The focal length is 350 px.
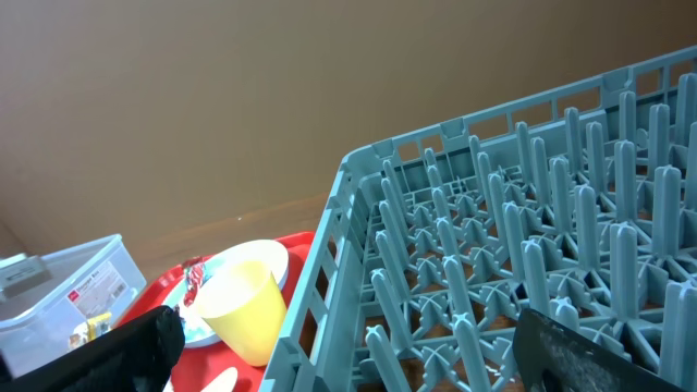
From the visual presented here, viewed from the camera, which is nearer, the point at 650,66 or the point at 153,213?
the point at 650,66

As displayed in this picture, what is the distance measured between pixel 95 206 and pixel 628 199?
0.93 meters

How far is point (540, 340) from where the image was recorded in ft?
0.27

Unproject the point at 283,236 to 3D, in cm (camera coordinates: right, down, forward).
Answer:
(-9.2, 6.3, 53.2)

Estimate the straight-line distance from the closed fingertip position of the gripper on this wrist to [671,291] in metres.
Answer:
0.20

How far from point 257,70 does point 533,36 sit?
1.406ft

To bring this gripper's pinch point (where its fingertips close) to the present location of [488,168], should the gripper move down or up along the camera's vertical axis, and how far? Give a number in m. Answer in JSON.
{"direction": "up", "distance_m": 0.066}

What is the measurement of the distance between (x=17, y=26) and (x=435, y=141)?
0.75 meters

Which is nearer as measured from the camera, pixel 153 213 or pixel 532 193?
pixel 532 193

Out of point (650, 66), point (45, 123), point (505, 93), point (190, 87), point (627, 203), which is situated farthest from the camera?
point (45, 123)

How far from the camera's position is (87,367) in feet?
0.20

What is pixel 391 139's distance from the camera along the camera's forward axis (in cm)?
47.3

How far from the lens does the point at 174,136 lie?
670 millimetres

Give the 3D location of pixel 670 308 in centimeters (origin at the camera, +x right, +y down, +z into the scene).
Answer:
(17.7, 6.2, 19.1)

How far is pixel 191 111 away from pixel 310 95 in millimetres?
229

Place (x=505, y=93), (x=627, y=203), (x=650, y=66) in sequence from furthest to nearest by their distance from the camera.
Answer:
(x=505, y=93)
(x=650, y=66)
(x=627, y=203)

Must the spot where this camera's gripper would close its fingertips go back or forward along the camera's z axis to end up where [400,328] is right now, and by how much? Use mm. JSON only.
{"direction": "forward", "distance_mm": 182}

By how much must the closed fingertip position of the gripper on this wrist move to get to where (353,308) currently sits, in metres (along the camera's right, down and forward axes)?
(0.008, 0.072, 0.236)

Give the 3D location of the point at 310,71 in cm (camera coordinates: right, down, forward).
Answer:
(-5.6, -20.2, 57.8)

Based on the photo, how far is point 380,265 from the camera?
399 mm

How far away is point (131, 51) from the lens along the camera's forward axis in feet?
2.00

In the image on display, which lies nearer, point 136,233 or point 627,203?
point 627,203

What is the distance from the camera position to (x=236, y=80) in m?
0.60

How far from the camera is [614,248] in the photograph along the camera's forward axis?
0.23m

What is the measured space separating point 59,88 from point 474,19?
0.75 metres

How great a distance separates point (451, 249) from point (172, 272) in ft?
1.35

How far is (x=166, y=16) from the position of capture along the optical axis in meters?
0.57
